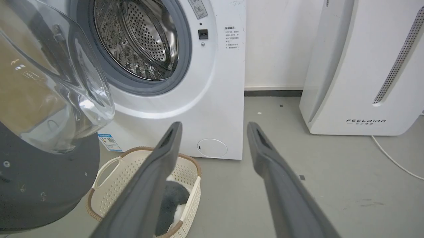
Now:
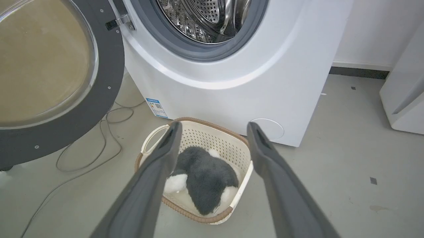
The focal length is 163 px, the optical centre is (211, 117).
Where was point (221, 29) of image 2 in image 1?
[169, 66]
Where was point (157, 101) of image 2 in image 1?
[110, 135]
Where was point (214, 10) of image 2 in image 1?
[160, 50]
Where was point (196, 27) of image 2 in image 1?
[146, 65]
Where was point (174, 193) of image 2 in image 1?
hidden
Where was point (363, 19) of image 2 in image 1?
[276, 54]
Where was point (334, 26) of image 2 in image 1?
[238, 66]
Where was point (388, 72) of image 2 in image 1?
[302, 90]
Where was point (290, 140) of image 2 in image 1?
[233, 155]
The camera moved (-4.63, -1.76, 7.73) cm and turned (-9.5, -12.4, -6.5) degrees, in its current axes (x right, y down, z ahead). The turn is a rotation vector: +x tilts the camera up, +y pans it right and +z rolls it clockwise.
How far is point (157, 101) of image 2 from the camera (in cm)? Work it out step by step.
Match in image 1: (110, 135)
Lens distortion: small
Corrected for the turn = (110, 135) rotated by (9.5, 12.4, 6.5) degrees = (154, 99)
Disparity in x = 154 - 157 = -3 px, too small to triangulate
Depth ≈ 64.9 cm
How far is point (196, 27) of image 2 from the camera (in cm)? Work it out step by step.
Match in image 1: (146, 65)
Lens distortion: small
Corrected for the turn = (146, 65) rotated by (9.5, 12.4, 6.5) degrees = (189, 32)
Disparity in x = 189 - 196 = -7 px, too small to triangulate
Depth ≈ 69.5 cm
